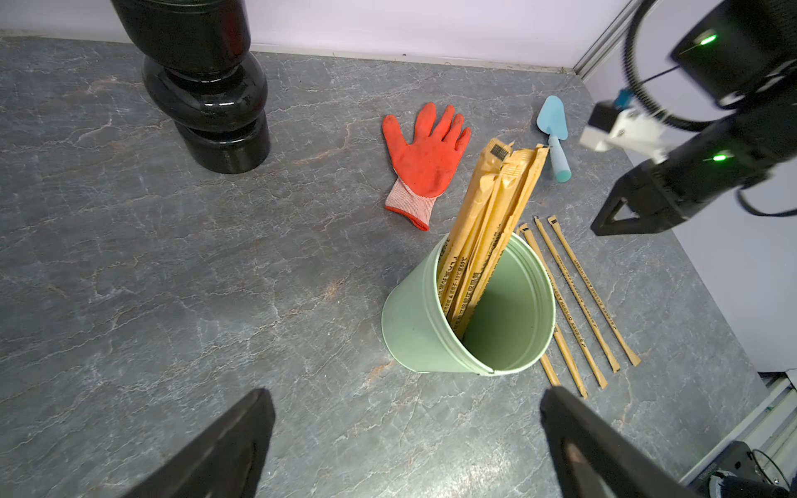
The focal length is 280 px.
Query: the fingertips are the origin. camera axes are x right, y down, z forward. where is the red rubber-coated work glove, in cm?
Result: (3.5, -16.9, 32.8)
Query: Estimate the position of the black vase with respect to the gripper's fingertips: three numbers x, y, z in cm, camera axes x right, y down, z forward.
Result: (-16.6, -18.4, 13.7)
